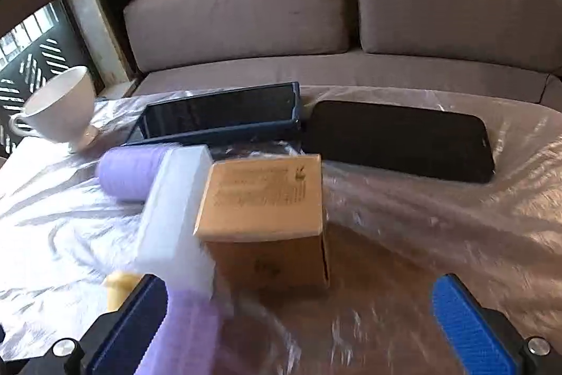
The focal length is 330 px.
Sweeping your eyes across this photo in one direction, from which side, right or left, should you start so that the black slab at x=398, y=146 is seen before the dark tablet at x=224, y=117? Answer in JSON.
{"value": "right"}

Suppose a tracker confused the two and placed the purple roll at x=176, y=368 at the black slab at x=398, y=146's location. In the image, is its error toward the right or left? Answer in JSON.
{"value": "right"}

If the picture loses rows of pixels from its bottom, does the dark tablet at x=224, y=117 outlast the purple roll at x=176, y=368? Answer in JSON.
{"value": "yes"}

